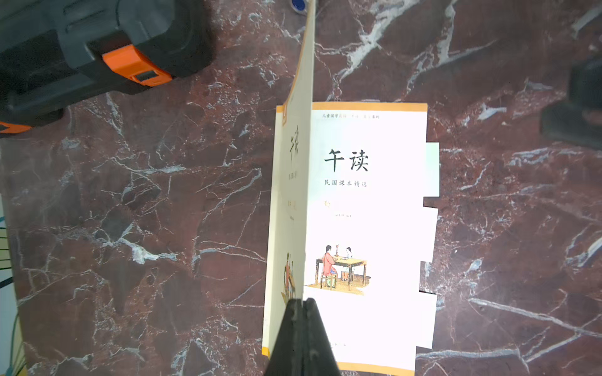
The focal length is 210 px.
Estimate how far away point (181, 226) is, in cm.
26.6
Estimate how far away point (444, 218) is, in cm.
21.4
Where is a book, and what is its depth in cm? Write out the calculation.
Location: (356, 167)
Endpoints: (272, 182), (438, 192)
Apparent size = √((438 - 272)² + (192 - 182)²) = 166 px
Physical size ≈ 17.6 cm
Distance = focal length × physical size / apparent size = 210 × 17.6 / 166 = 22.3 cm
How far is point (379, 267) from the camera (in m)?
0.222
